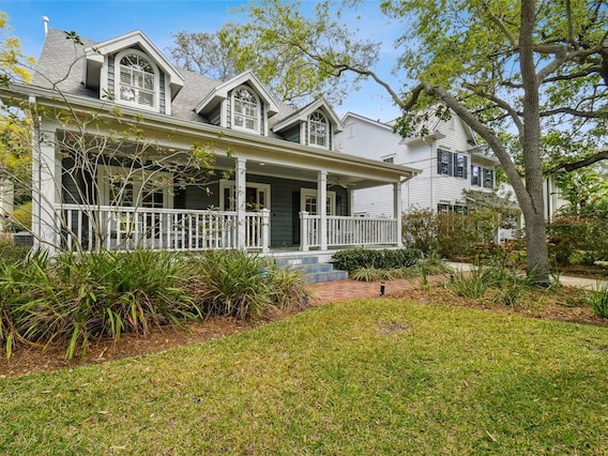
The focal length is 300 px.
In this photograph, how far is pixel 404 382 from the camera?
8.66ft

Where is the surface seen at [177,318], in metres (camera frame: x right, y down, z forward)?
(-1.70, 1.22, 3.96)

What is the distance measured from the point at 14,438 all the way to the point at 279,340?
7.51ft

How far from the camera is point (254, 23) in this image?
35.5 ft

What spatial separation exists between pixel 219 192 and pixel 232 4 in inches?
296

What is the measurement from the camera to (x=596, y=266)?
9547 mm

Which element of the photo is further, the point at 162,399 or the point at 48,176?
the point at 48,176

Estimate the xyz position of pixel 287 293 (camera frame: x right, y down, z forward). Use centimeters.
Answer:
(-29, 114, 513)

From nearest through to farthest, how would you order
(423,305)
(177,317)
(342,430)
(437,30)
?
(342,430)
(177,317)
(423,305)
(437,30)

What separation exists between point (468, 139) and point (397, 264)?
13178mm

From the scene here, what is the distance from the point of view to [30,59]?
16.0 m

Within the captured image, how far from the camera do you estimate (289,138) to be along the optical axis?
10.8 metres

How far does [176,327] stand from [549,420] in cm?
382

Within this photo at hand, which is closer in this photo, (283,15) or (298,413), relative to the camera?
(298,413)

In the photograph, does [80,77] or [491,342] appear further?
[80,77]

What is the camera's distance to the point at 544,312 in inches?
191

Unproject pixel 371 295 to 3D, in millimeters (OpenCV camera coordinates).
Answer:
(1409, 1415, 6159)

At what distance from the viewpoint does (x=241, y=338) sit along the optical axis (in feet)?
12.0

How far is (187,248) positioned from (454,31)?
1030cm

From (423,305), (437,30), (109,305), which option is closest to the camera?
(109,305)

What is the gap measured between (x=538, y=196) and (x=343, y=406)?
6841 millimetres

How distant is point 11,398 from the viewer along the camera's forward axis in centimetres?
238

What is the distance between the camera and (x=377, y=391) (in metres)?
2.50
